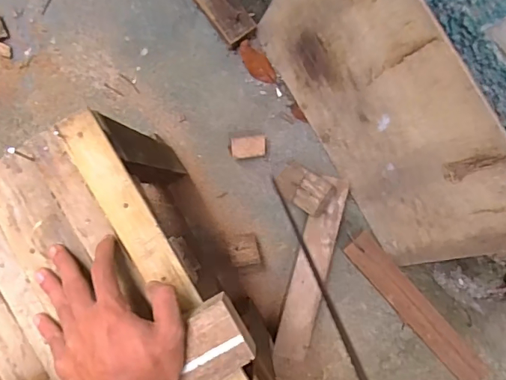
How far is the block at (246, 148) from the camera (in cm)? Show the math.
Opposite edges: (230, 149), (266, 145)
Physical span ≈ 6.4 cm
Apparent span = √((266 − 230)² + (149 − 145)²) = 36 px
Focal length ≈ 460 px
Depth = focal length × physical span / apparent span = 460 × 6.4 / 36 = 81.8 cm
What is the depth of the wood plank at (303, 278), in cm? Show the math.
Opposite edges: (333, 177), (288, 359)
Physical span ≈ 32.0 cm
Apparent span = √((333 − 288)² + (359 − 177)²) = 187 px
Depth = focal length × physical span / apparent span = 460 × 32.0 / 187 = 78.7 cm
